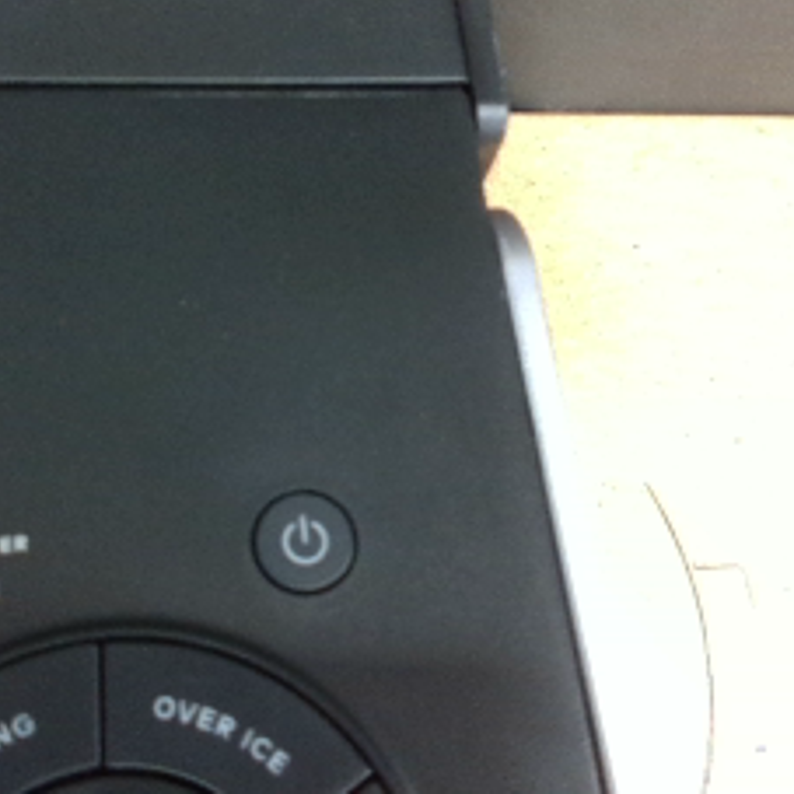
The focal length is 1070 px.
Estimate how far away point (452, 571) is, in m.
0.12
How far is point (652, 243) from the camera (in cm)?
51.3
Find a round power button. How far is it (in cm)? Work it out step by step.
Pixel: (306, 533)
Edges: (257, 543), (355, 543)
Apparent size = 355 − 257 = 98 px
True size ≈ 1.1 cm
Distance = focal length × true size / apparent size = 1070 × 1.1 / 98 = 12.0 cm
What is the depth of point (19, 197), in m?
0.14
